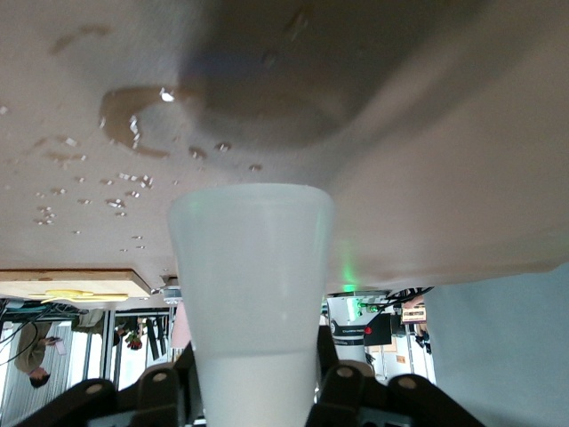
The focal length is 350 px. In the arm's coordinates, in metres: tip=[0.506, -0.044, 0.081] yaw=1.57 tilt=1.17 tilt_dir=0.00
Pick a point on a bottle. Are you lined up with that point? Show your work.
Bottle: at (252, 276)
Where the gripper would land if it went straight down: (262, 167)
Error right in the picture ≈ -0.001 m
Error up in the picture ≈ 0.051 m (measured in the arm's xy plane; from this camera angle, the point appears below the landing spot)
Picture right, in the arm's axes = (cos(yaw), sin(yaw)) = (cos(1.57), sin(1.57)) = (0.001, 1.000)
Picture up, in the arm's axes = (-sin(yaw), cos(yaw)) = (-1.000, 0.001)
Move = error right × picture right + error up × picture up = -0.001 × (0.001, 1.000) + 0.051 × (-1.000, 0.001) = (-0.051, -0.001) m
New position = tip + move = (0.506, -0.044) + (-0.051, -0.001) = (0.455, -0.045) m
Distance to move = √((-0.051)² + (-0.001)²) = 0.051 m
Lined up (within 0.02 m)? 0.051 ≥ 0.02, so no
